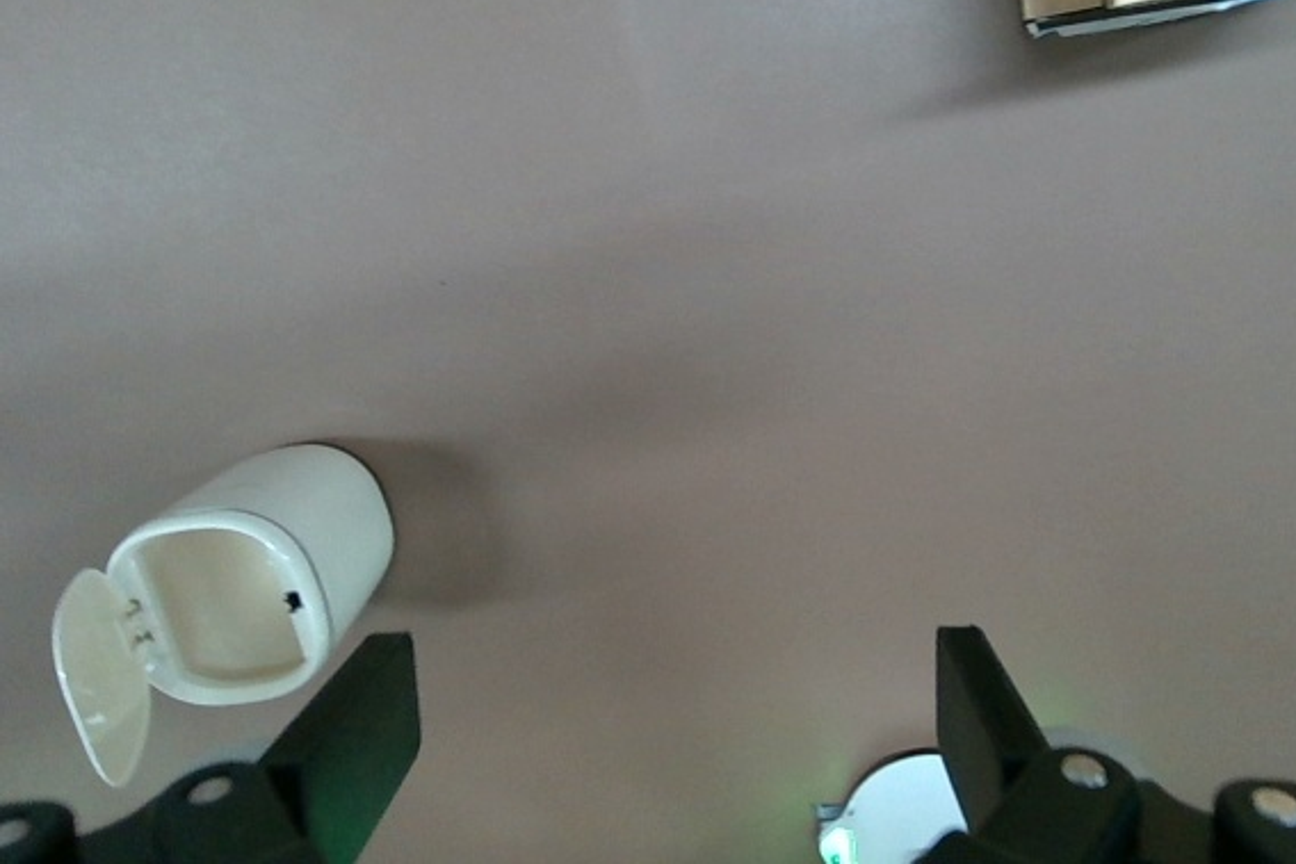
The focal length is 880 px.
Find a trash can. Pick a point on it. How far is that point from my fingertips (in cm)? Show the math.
Where the fingertips would meet: at (685, 620), depth: about 15.5 cm
Trash can: at (224, 600), depth: about 58.1 cm
Forward = object depth - fingertip depth = 58.1 - 15.5 = 42.6 cm
Right of the fingertips: about -33.4 cm
Down from the fingertips: about 13.5 cm
Total distance = sqrt(forward^2 + right^2 + down^2) = sqrt(42.6^2 + (-33.4)^2 + 13.5^2) = 55.8 cm
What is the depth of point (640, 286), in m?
0.62
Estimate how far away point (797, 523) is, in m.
0.66
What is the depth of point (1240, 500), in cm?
64.7
